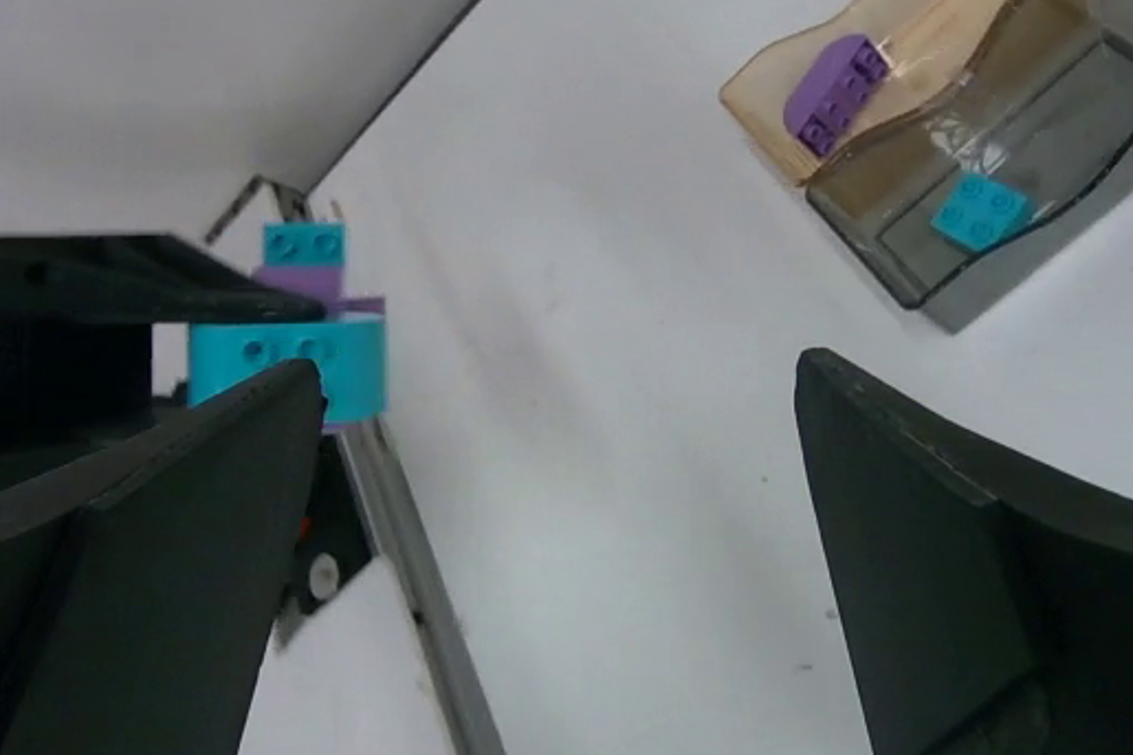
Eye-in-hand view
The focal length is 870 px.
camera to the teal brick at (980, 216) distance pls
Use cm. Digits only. 39.7
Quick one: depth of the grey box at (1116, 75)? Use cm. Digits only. 39.7
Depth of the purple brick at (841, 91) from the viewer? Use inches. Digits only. 17.9
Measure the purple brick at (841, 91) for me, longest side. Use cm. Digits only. 6.3
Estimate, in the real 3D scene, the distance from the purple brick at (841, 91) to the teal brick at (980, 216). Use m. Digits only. 0.100
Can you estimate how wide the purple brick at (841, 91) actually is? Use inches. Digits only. 1.4
